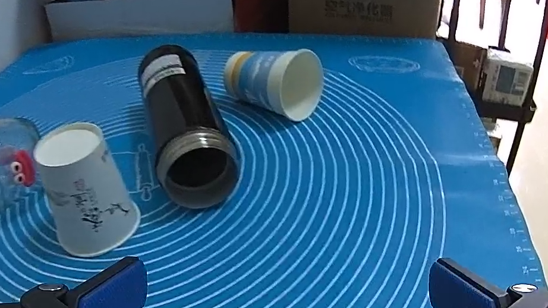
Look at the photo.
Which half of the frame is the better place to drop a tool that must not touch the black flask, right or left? Right
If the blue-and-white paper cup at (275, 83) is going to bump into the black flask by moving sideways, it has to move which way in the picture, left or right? Left
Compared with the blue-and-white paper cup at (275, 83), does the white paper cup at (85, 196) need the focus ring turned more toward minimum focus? Yes
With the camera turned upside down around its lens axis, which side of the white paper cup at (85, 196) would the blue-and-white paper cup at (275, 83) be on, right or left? Left
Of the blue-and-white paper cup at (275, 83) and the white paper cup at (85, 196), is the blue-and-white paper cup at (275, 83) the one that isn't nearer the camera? Yes
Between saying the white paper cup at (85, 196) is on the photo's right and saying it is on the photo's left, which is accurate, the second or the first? The second
